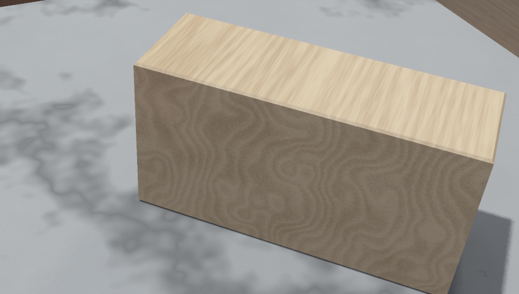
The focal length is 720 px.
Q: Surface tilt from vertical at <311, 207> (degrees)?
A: 0
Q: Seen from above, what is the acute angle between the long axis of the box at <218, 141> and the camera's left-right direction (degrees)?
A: 20
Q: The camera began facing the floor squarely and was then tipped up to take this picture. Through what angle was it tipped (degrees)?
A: 52
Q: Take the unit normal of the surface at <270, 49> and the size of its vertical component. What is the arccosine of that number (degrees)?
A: 0
